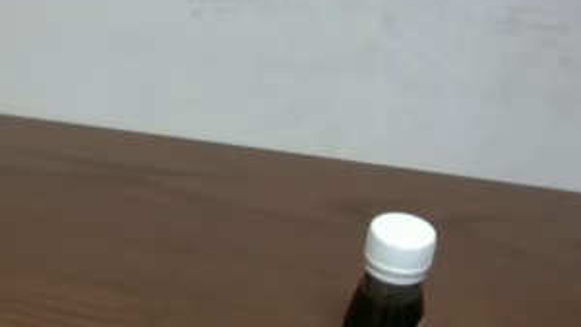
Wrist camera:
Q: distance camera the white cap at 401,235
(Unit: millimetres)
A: roughly 272 millimetres
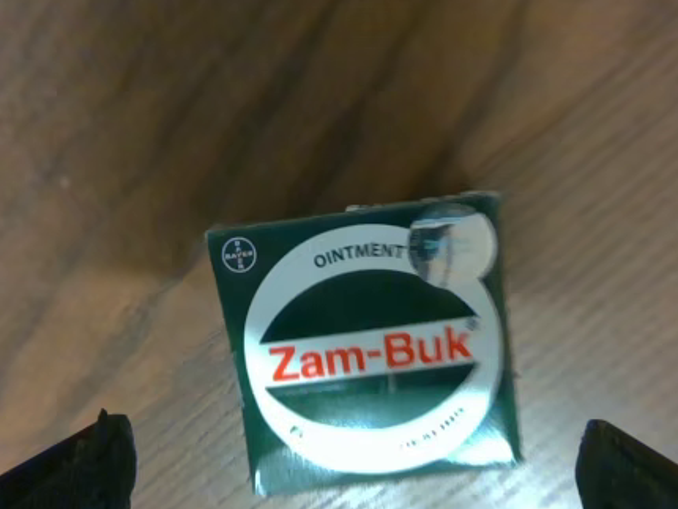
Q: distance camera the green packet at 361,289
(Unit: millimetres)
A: roughly 109 millimetres
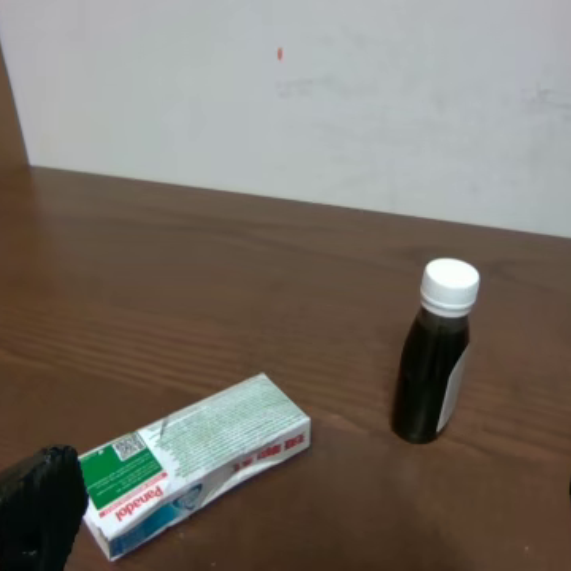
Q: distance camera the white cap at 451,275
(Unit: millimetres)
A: roughly 272 millimetres
